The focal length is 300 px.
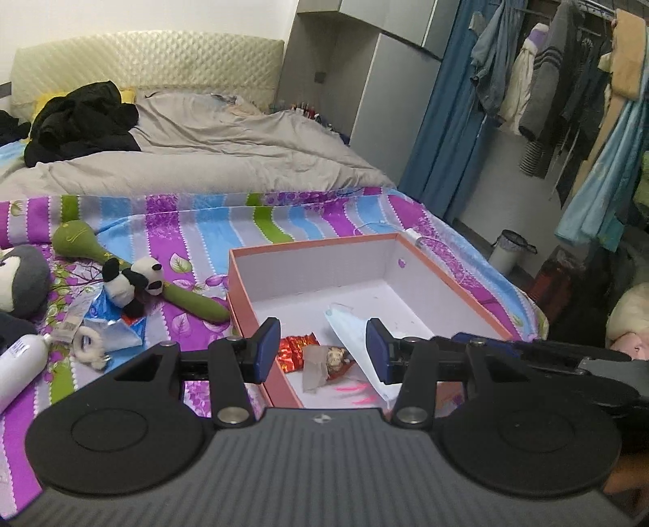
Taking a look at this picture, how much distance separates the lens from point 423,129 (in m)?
2.255

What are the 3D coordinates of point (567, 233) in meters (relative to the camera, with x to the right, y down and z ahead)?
(1.001, -0.091, 0.950)

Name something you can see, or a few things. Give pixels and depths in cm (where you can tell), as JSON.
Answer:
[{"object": "panda plush", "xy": [130, 283], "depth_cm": 39.4}, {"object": "small crumpled packet", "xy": [324, 360], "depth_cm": 39.6}, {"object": "grey plush", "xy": [22, 279]}, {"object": "box", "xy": [454, 290], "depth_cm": 48.0}, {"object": "striped bedspread", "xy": [194, 226], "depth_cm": 62.8}, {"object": "long green plush", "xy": [182, 295], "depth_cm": 45.4}]

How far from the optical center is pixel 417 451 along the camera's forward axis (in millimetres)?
46

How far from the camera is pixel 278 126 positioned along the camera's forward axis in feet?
3.854

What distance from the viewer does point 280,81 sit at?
1.851m

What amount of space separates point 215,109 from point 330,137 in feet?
1.676

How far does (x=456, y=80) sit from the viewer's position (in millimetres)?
1939

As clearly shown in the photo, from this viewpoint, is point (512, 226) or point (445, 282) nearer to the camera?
point (445, 282)

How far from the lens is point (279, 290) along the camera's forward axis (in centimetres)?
52.7

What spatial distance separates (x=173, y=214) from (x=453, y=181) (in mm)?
2118

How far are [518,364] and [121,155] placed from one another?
91.7 cm

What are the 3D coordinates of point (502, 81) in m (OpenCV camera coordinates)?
(0.863, -0.840, 1.097)

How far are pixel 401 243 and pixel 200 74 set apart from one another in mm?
1683

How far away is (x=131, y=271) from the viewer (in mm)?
401

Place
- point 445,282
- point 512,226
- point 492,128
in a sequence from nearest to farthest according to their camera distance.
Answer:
1. point 445,282
2. point 492,128
3. point 512,226

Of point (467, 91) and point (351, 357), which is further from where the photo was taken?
point (467, 91)

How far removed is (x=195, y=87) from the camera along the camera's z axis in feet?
5.032
